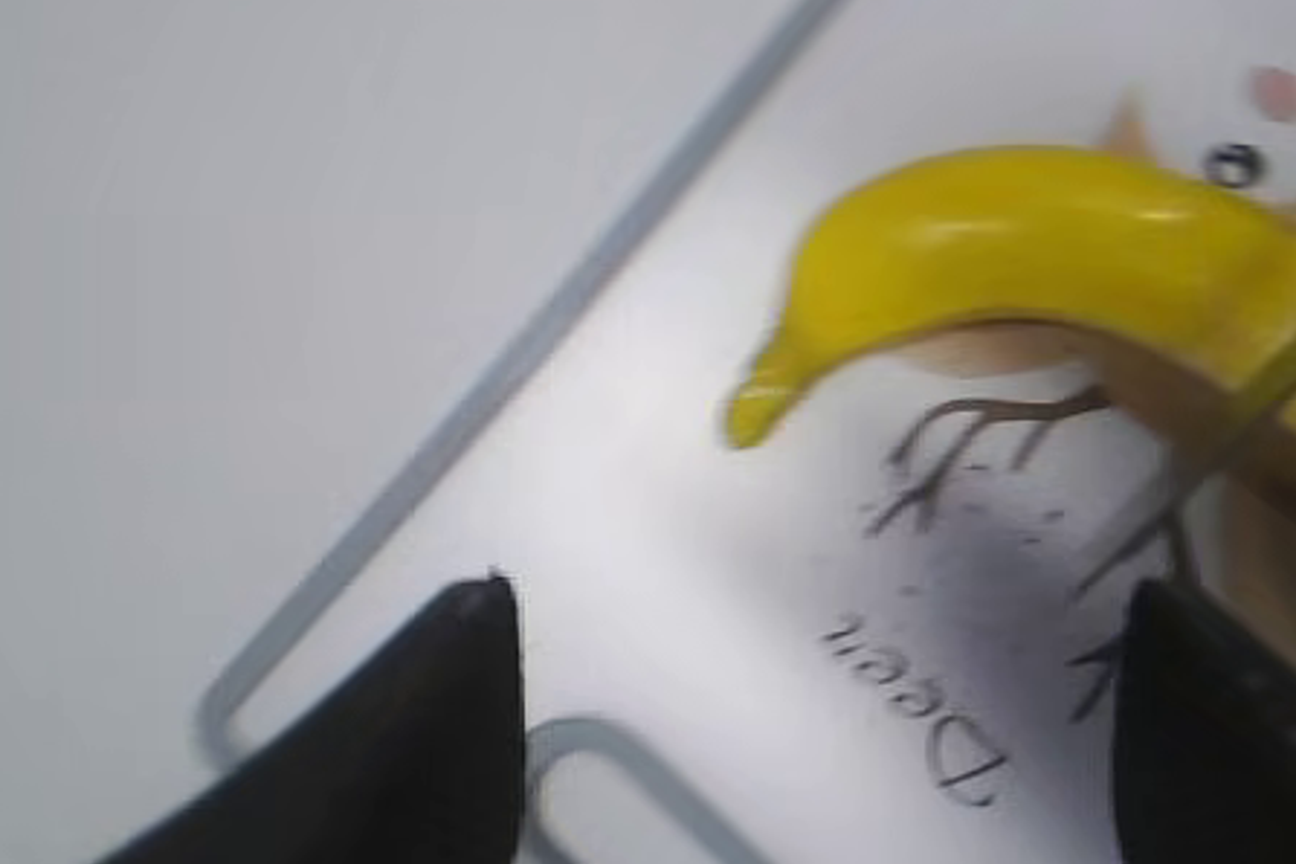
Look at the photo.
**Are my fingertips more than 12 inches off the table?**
No.

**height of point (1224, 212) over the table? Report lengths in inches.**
1.1 inches.

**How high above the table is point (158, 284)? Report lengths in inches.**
0.0 inches.

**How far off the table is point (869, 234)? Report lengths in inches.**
1.2 inches.

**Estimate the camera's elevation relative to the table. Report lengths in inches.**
12.1 inches.

